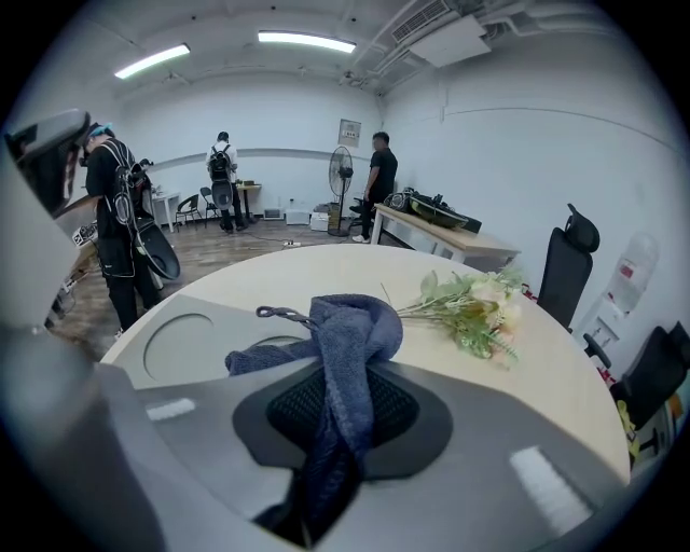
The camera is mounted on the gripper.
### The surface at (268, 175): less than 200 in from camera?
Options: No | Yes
Yes

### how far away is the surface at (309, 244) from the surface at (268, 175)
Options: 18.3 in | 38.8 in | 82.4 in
82.4 in

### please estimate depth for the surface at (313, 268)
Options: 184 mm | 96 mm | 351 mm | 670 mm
351 mm

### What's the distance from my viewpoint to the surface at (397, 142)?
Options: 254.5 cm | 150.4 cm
254.5 cm

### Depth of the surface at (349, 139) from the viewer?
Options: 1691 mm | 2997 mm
2997 mm

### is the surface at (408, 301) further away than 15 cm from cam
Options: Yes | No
Yes

